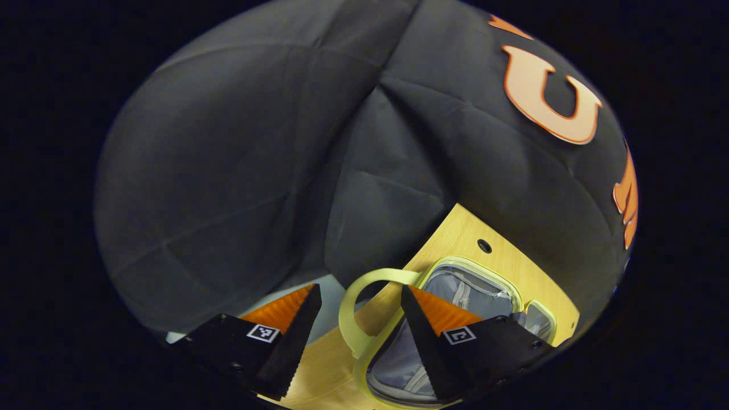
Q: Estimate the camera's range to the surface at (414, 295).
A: 11.9 cm
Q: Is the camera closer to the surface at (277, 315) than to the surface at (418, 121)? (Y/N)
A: Y
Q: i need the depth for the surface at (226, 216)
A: 36.0 cm
